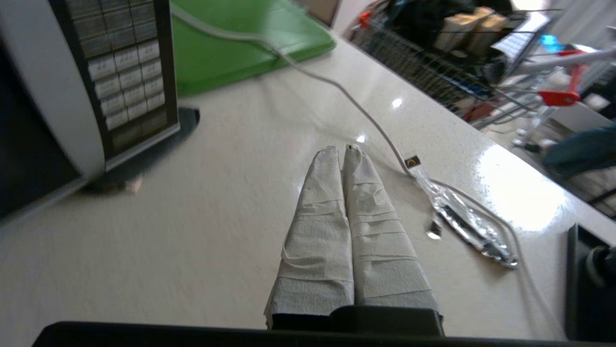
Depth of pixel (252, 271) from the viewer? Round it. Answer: 14 in
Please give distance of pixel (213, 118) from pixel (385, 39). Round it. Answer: 36 in
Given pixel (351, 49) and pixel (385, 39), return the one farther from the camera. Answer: pixel (385, 39)
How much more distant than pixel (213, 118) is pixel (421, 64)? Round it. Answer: 26 in
